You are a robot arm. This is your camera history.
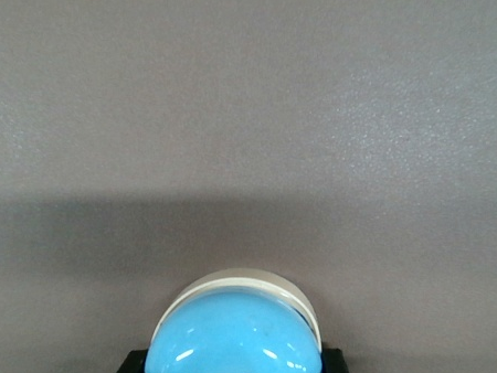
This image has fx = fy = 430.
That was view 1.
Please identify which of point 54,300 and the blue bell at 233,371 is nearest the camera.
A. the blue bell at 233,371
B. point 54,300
A.

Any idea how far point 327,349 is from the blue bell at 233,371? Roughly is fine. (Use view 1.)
2 in.

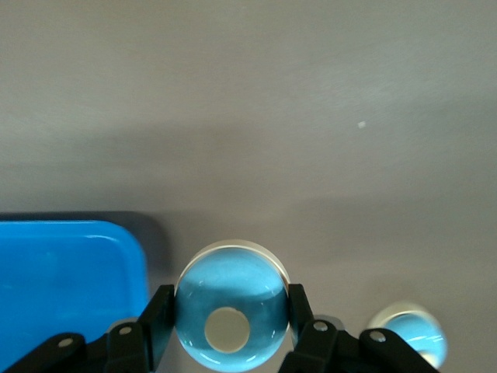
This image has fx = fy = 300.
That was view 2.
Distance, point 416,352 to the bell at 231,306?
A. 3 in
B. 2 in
A.

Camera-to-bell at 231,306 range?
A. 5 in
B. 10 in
A.

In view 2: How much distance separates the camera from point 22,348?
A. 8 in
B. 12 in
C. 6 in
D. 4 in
B.

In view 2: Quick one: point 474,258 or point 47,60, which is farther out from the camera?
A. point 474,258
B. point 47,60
A.

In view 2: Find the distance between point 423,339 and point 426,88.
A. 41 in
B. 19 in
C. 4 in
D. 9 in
D.

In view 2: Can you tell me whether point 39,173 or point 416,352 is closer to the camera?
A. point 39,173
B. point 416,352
B.

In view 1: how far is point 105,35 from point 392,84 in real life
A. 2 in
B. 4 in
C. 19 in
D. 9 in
B.

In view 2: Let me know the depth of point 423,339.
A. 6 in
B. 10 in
B.

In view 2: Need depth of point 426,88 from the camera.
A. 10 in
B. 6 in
A.

